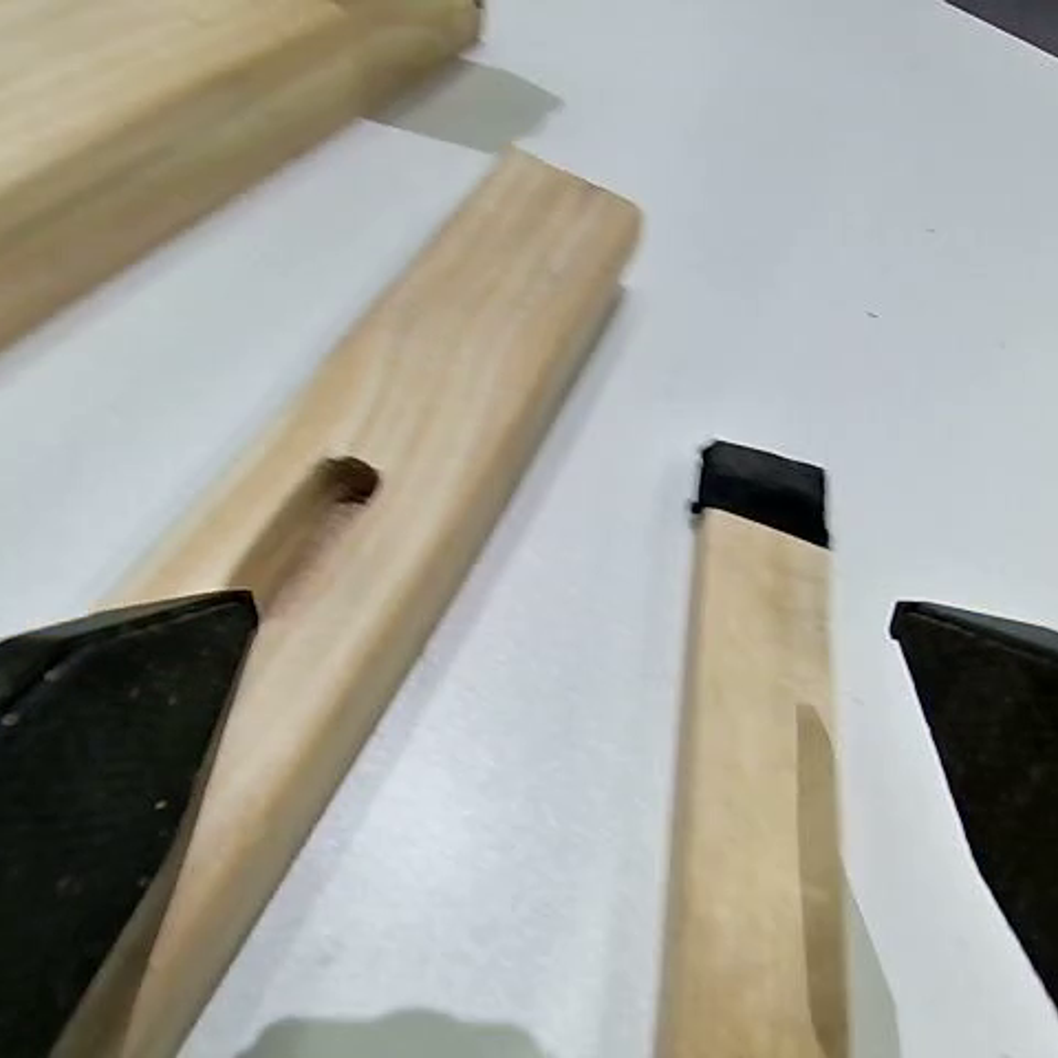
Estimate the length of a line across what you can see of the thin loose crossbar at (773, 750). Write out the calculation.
Actual size ≈ 2.5 cm
Endpoints: (679, 750), (834, 750)
Size in pixels = 834 - 679 = 155 px
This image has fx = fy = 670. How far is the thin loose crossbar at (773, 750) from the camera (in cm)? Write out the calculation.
Depth = focal length × actual size / size in pixels = 670 × 2.5 / 155 = 10.8 cm
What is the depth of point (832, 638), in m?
0.122
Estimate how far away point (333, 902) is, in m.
0.096
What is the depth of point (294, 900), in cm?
9.6
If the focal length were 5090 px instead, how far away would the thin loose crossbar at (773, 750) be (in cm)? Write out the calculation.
Depth = focal length × actual size / size in pixels = 5090 × 2.5 / 155 = 82.1 cm
